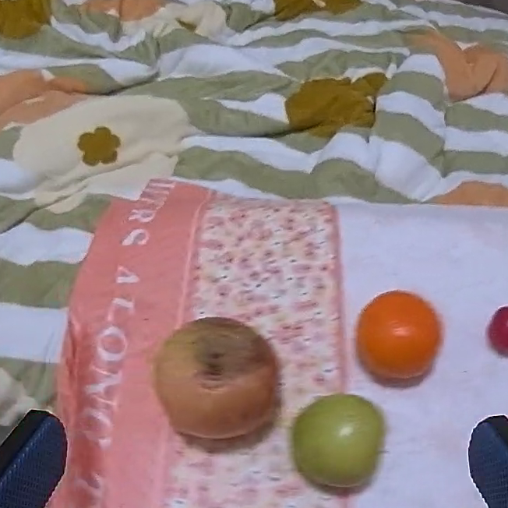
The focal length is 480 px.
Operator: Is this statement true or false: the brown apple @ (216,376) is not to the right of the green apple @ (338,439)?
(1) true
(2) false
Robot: 1
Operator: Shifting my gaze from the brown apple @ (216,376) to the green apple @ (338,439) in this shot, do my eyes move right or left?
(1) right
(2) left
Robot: 1
